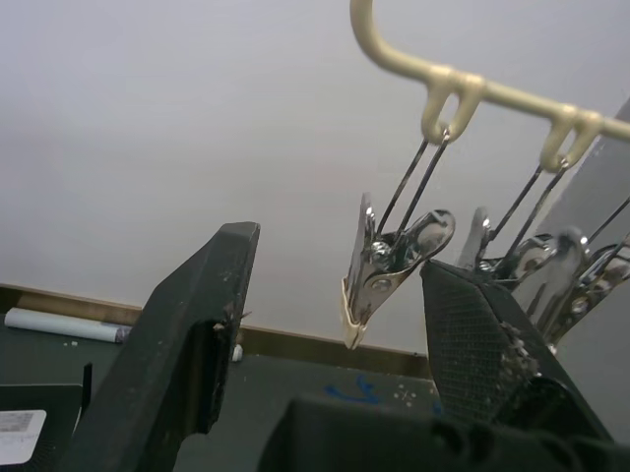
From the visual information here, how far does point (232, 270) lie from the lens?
74 millimetres

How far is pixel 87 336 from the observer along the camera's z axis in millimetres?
776

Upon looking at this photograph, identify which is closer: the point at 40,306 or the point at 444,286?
the point at 444,286

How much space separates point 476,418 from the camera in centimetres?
7.2

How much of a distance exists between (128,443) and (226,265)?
3.4 cm

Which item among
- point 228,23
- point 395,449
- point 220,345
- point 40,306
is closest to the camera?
point 395,449

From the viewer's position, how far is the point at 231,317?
0.069 metres

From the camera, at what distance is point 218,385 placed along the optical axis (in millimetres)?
72

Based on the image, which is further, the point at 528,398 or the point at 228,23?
the point at 228,23

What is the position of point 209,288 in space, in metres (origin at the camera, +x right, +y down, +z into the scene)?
(-0.020, 0.009, 0.071)

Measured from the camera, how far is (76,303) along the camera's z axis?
31.90 inches

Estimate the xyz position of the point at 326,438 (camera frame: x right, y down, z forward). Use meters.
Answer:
(0.001, 0.026, 0.049)

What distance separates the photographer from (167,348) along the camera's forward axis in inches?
2.80

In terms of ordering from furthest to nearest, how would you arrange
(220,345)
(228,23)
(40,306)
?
(40,306), (228,23), (220,345)

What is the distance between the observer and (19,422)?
2.167 ft

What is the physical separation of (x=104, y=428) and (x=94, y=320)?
2.871ft

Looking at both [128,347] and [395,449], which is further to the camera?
[128,347]

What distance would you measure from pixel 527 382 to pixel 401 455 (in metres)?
0.031

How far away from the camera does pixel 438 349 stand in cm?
9.3

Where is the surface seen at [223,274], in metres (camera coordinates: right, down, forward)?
(-0.017, 0.007, 0.073)

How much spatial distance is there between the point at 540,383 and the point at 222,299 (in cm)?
5.8
